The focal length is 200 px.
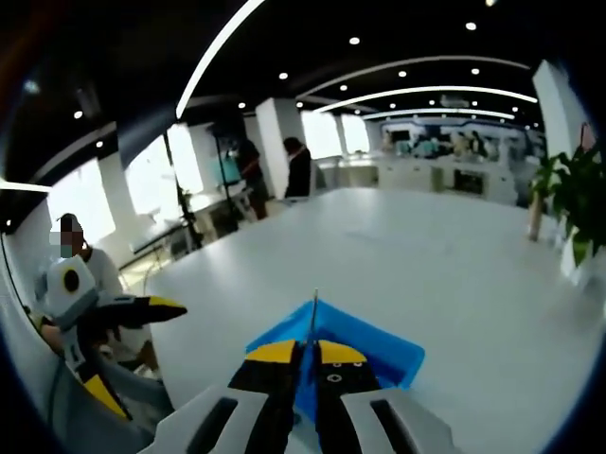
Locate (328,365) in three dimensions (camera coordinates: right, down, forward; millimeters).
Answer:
(10, 52, 74)

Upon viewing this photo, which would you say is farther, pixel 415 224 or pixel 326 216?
pixel 326 216

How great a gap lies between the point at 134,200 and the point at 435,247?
4.412m

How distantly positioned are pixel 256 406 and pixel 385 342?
0.628ft

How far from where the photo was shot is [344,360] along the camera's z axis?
0.078m

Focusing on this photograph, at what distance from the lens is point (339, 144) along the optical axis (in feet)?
17.218

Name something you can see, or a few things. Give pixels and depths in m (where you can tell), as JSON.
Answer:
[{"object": "container", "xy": [383, 354], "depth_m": 0.198}, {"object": "tweezers", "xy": [312, 317]}]

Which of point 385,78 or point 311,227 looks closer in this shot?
point 311,227

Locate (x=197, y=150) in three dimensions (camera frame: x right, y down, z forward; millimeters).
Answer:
(-2258, -1926, 3468)

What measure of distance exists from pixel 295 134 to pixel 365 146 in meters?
2.565

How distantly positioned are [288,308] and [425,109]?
5.997 metres

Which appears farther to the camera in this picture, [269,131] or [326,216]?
[269,131]

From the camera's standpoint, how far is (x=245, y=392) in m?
0.050

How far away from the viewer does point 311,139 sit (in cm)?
462.8

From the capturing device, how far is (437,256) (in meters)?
0.380

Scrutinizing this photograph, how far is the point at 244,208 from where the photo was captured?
246.5 centimetres

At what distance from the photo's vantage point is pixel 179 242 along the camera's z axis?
1.978 m

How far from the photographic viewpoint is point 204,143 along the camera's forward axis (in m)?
3.525
